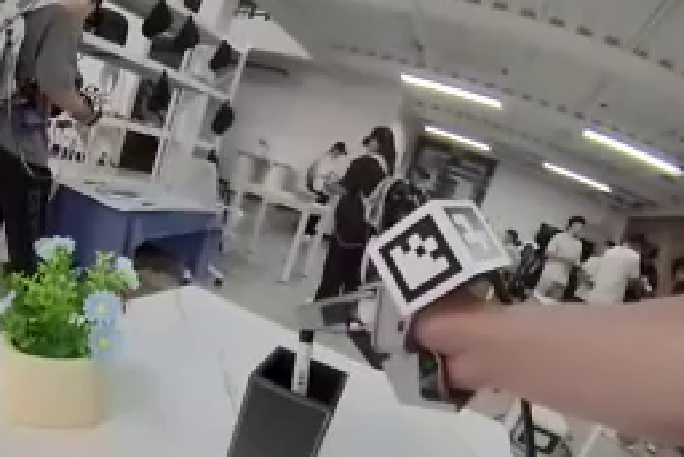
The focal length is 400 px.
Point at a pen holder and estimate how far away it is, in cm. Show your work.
Location: (284, 420)
Edges: (242, 401), (321, 434)
Span in pixels = √((321 − 242)² + (434 − 401)²) = 86 px
Real span ≈ 8.2 cm
Depth = focal length × real span ÷ span in pixels = 400 × 8.2 ÷ 86 = 38.1 cm
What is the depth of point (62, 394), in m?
0.353
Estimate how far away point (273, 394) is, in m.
0.367
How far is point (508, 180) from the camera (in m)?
4.618
